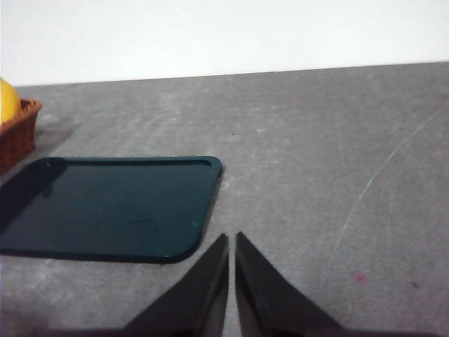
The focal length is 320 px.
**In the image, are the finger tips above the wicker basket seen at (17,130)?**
No

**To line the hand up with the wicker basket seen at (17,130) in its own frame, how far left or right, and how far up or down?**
Left: 11.4 in / down: 1.5 in

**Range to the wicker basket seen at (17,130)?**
Approximately 17.1 in

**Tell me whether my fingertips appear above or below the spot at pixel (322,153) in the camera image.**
Below

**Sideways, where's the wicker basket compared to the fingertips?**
Left: 11.4 in

